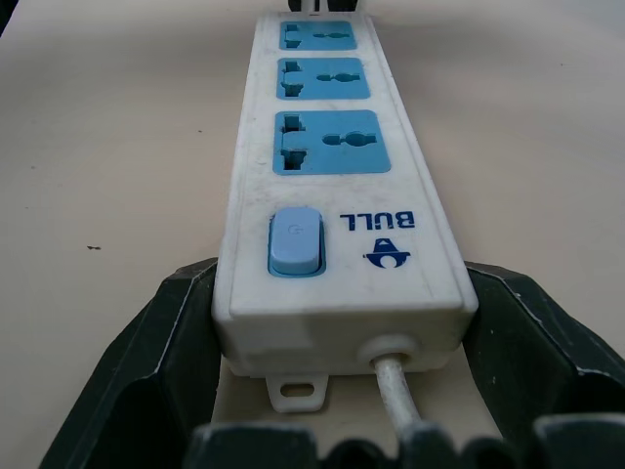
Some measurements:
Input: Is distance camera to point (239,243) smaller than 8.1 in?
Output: yes
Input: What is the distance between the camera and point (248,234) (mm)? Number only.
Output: 85
